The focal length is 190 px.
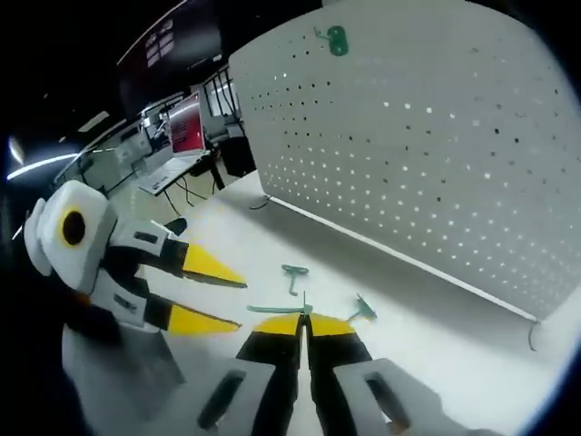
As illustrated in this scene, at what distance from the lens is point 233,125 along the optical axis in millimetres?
2601

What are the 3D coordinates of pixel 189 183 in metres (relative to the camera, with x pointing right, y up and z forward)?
(-2.096, 0.716, 3.105)

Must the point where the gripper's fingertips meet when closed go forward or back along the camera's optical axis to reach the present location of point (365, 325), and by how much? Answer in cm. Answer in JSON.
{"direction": "forward", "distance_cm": 8.6}

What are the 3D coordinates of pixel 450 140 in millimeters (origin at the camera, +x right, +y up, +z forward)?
(155, 85, 141)

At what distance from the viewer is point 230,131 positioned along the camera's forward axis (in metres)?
2.730

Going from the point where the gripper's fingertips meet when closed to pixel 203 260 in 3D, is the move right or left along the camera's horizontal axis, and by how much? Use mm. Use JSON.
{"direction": "left", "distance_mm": 78}

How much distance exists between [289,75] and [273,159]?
183 millimetres

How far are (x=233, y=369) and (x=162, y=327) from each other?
0.082 m

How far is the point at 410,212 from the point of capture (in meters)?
0.229

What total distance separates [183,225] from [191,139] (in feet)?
1.291

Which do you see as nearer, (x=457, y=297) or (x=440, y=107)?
(x=440, y=107)

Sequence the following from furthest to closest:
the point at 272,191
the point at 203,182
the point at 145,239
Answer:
the point at 203,182
the point at 272,191
the point at 145,239

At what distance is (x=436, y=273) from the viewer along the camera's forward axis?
0.241 meters

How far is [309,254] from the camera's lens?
12.89 inches

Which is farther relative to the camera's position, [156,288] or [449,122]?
[156,288]

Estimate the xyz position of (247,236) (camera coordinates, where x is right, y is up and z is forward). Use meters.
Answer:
(-0.113, -0.030, 0.392)

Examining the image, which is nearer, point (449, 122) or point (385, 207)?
point (449, 122)

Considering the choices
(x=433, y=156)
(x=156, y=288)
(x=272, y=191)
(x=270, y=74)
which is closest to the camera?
(x=433, y=156)

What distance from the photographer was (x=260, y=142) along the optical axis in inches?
14.94

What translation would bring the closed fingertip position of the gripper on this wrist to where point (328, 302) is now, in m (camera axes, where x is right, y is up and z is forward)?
(0.026, -0.057, 0.125)

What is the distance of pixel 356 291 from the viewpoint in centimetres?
25.8

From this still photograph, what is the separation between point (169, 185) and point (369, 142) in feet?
1.960

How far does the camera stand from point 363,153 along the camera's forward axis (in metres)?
0.233

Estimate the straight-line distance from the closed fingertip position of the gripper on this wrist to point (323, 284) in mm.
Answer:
156

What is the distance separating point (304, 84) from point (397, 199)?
208mm

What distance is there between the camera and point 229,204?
512mm
